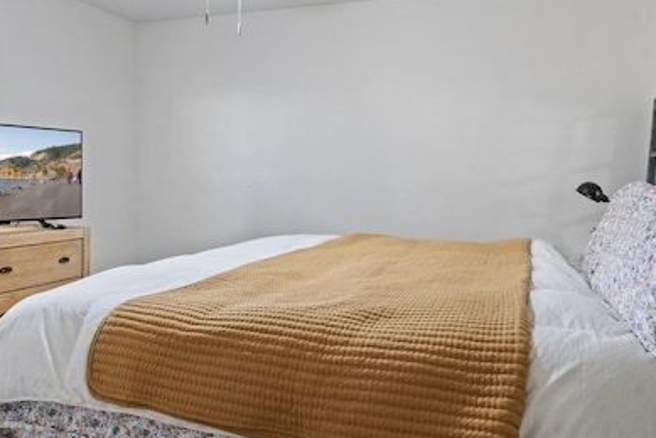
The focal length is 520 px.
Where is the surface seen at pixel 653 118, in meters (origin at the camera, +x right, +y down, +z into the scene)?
(2.03, -0.63, 3.18)

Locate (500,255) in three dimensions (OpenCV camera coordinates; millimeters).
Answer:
(783, 160, 2362)

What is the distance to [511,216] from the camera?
3532 mm

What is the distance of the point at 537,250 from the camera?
2526mm

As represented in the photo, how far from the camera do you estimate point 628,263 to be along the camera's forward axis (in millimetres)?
1415

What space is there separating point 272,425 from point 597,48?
3232 millimetres

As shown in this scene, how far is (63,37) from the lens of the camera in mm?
3755

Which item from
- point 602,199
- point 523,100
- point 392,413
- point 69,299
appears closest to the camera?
point 392,413

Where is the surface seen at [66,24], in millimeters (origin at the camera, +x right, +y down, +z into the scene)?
(-1925, -1441, 3773)

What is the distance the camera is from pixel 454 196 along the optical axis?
12.0 ft

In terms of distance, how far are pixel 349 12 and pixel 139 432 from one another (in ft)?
10.8

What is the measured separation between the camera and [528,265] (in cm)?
204

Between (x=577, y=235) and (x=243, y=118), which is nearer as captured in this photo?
(x=577, y=235)

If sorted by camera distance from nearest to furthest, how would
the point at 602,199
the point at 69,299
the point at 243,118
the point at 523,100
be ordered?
1. the point at 69,299
2. the point at 602,199
3. the point at 523,100
4. the point at 243,118

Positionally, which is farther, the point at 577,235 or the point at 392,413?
the point at 577,235

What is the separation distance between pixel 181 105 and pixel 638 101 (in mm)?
3417

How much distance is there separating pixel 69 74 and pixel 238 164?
1.40 m

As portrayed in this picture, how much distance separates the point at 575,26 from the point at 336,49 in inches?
65.2

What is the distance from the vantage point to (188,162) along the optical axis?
4390 mm

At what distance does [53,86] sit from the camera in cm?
370

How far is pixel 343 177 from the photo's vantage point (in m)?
3.92

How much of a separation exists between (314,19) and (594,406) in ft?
11.5

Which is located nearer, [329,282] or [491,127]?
[329,282]
